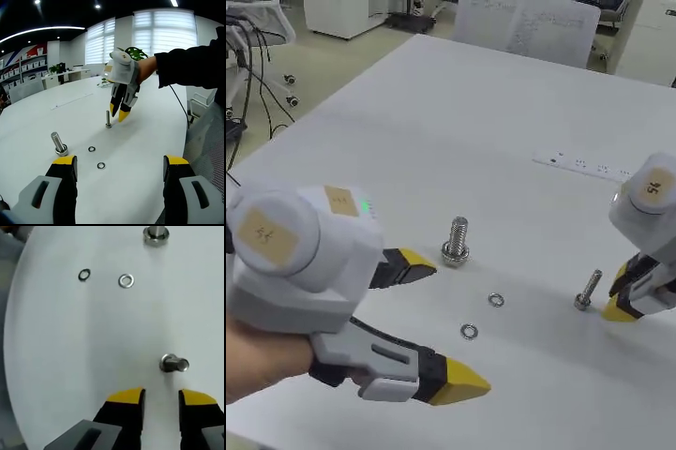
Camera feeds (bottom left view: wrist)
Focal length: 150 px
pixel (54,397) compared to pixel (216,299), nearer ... pixel (216,299)
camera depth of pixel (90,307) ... 16.9 centimeters
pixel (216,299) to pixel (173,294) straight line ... 5.5 centimeters
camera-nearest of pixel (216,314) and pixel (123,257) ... pixel (216,314)
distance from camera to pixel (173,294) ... 15.1 centimeters
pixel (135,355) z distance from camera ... 15.0 centimeters
